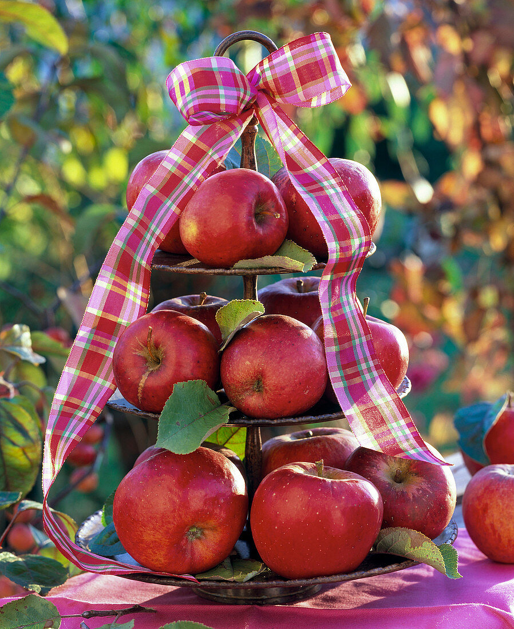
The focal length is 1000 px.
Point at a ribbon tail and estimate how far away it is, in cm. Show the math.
Pixel: (125, 305)
Endpoints: (46, 532), (197, 126)
Span in the image = √((197 - 46)² + (532 - 126)²) = 433 px
Physical span ≈ 27.3 cm
Depth = focal length · physical span / span in the image = 1000 · 27.3 / 433 = 63.0 cm
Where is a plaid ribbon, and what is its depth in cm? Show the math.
Pixel: (160, 210)
Endpoints: (114, 572), (319, 32)
Span in the image = √((319 - 114)² + (572 - 32)²) = 578 px
Physical span ≈ 36.1 cm
Depth = focal length · physical span / span in the image = 1000 · 36.1 / 578 = 62.5 cm
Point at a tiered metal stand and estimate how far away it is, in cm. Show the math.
Pixel: (253, 436)
Endpoints: (218, 48), (271, 603)
Span in the image = √((271 - 218)² + (603 - 48)²) = 558 px
Physical span ≈ 35.8 cm
Depth = focal length · physical span / span in the image = 1000 · 35.8 / 558 = 64.2 cm
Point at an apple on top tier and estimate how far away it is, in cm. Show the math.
Pixel: (233, 218)
Endpoints: (182, 241), (281, 198)
Span in the image = √((281 - 182)² + (241 - 198)²) = 108 px
Physical span ≈ 6.5 cm
Depth = focal length · physical span / span in the image = 1000 · 6.5 / 108 = 60.2 cm
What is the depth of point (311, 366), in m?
0.61
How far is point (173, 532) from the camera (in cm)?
59.7
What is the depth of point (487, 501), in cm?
70.0
